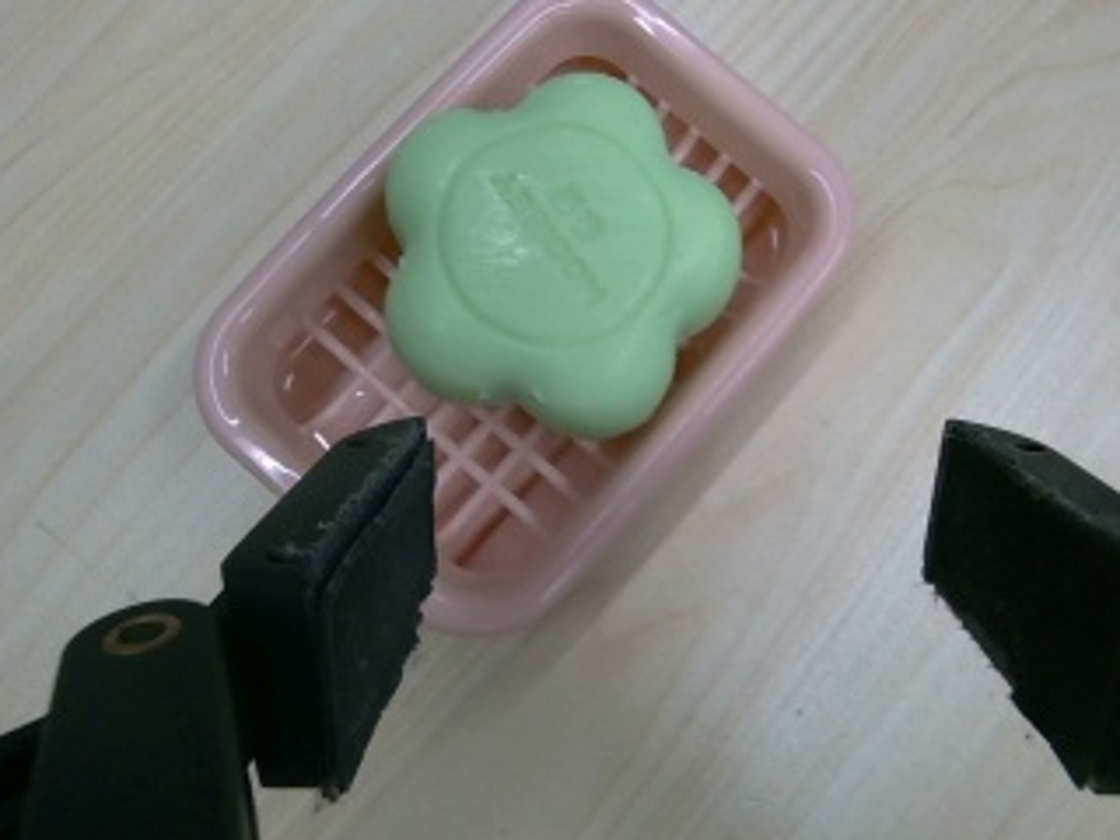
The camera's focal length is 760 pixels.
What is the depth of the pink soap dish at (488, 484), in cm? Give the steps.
True size ≈ 8.6 cm
Edge pixels: (360, 154), (690, 446)
Size in the image = √((690 - 360)² + (446 - 154)²) = 441 px
Depth = focal length × true size / size in the image = 760 × 8.6 / 441 = 14.8 cm
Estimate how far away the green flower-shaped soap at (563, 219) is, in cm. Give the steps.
True size ≈ 6.3 cm
Edge pixels: (563, 75), (563, 432)
Size in the image = 432 - 75 = 357 px
Depth = focal length × true size / size in the image = 760 × 6.3 / 357 = 13.4 cm
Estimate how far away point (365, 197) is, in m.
0.15
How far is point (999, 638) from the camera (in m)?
0.09
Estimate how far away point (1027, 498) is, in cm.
8.1
